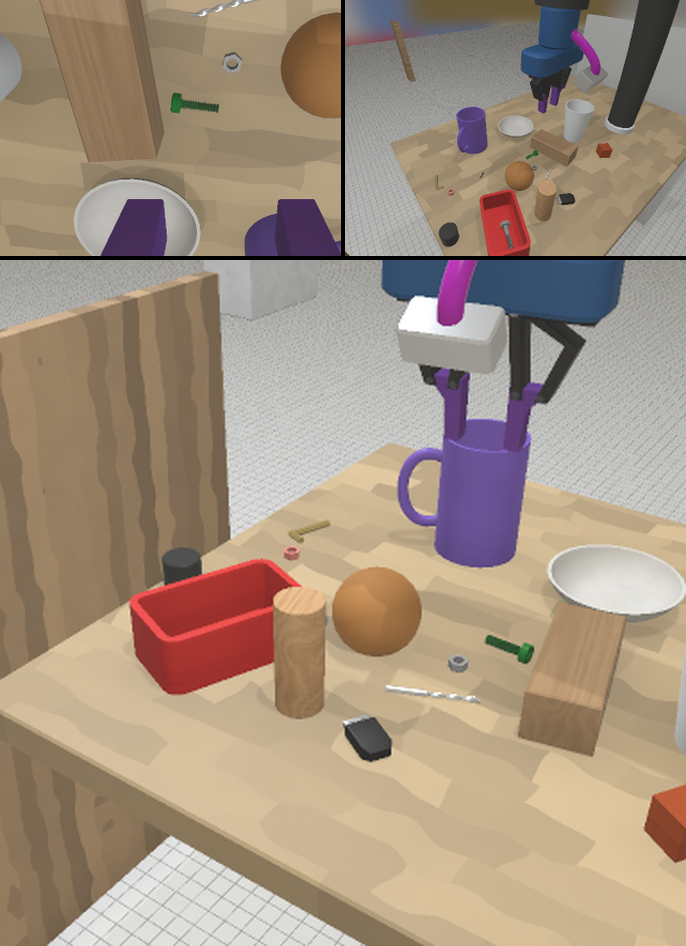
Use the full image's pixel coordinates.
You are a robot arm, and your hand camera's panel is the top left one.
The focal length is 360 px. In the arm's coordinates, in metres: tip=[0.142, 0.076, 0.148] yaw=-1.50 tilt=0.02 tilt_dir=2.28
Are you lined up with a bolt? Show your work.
Bolt: pixel (188, 104)
Spot straight below the gripper: (224, 41)
Gap right in the picture ≈ -0.027 m
Gap up in the picture ≈ -0.045 m
Picture right, in the arm's axes = (cos(yaw), sin(yaw)) = (cos(-1.50), sin(-1.50)) = (0.071, -0.997)
Picture up, in the arm's axes = (-sin(yaw), cos(yaw)) = (0.997, 0.071)
Move = gap right × picture right + gap up × picture up = -0.027 × (0.071, -0.997) + (-0.045) × (0.997, 0.071) = (-0.047, 0.024) m
Goal = tip + move = (0.142, 0.076) + (-0.047, 0.024) = (0.095, 0.100) m
Length of the move = √((-0.047)² + 0.024²) = 0.053 m
Lined up (within 0.02 m)? 0.053 ≥ 0.02, so no
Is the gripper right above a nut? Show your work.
Nut: pixel (234, 68)
Spot straight below the gripper: (224, 41)
Gap right in the picture ≈ 0.008 m
Gap up in the picture ≈ -0.019 m
Picture right, in the arm's axes = (cos(yaw), sin(yaw)) = (cos(-1.50), sin(-1.50)) = (0.071, -0.997)
Picture up, in the arm's axes = (-sin(yaw), cos(yaw)) = (0.997, 0.071)
Move = gap right × picture right + gap up × picture up = 0.008 × (0.071, -0.997) + (-0.019) × (0.997, 0.071) = (-0.018, -0.009) m
Goal = tip + move = (0.142, 0.076) + (-0.018, -0.009) = (0.124, 0.067) m
Length of the move = √((-0.018)² + (-0.009)²) = 0.02012 m
Lined up (within 0.02 m)? 0.02012 ≥ 0.02, so no
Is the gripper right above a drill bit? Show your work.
Drill bit: pixel (243, 0)
Spot straight below the gripper: (224, 41)
Gap right in the picture ≈ 0.012 m
Gap up in the picture ≈ 0.028 m
Picture right, in the arm's axes = (cos(yaw), sin(yaw)) = (cos(-1.50), sin(-1.50)) = (0.071, -0.997)
Picture up, in the arm's axes = (-sin(yaw), cos(yaw)) = (0.997, 0.071)
Move = gap right × picture right + gap up × picture up = 0.012 × (0.071, -0.997) + 0.028 × (0.997, 0.071) = (0.029, -0.010) m
Goal = tip + move = (0.142, 0.076) + (0.029, -0.010) = (0.171, 0.066) m
Length of the move = √(0.029² + (-0.010)²) = 0.031 m
Lined up (within 0.02 m)? 0.031 ≥ 0.02, so no
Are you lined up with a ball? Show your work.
Ball: pixel (335, 65)
Spot straight below the gripper: (224, 41)
Gap right in the picture ≈ 0.062 m
Gap up in the picture ≈ 0.003 m
Picture right, in the arm's axes = (cos(yaw), sin(yaw)) = (cos(-1.50), sin(-1.50)) = (0.071, -0.997)
Picture up, in the arm's axes = (-sin(yaw), cos(yaw)) = (0.997, 0.071)
Move = gap right × picture right + gap up × picture up = 0.062 × (0.071, -0.997) + 0.003 × (0.997, 0.071) = (0.007, -0.062) m
Goal = tip + move = (0.142, 0.076) + (0.007, -0.062) = (0.149, 0.014) m
Length of the move = √(0.007² + (-0.062)²) = 0.062 m
Lined up (within 0.02 m)? 0.062 ≥ 0.02, so no
